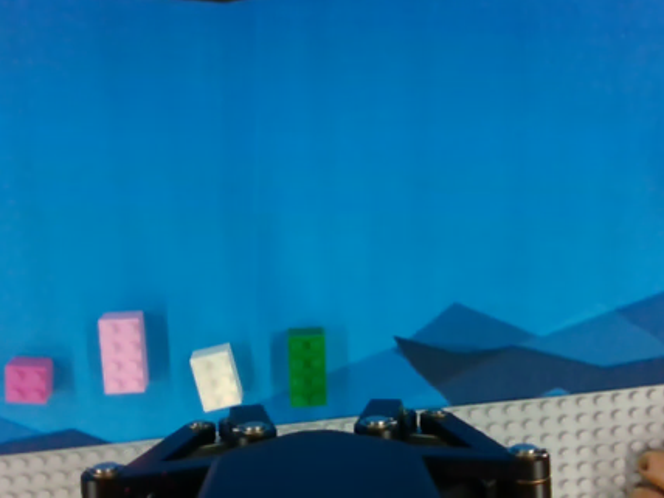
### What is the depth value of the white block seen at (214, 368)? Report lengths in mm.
Its depth is about 293 millimetres.

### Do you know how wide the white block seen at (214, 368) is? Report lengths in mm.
Around 17 millimetres across.

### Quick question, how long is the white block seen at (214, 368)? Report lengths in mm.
That's around 26 millimetres.

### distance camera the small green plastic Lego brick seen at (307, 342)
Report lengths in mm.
Around 293 millimetres.

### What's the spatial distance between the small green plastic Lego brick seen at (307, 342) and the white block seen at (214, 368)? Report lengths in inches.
Estimated: 1.6 inches.

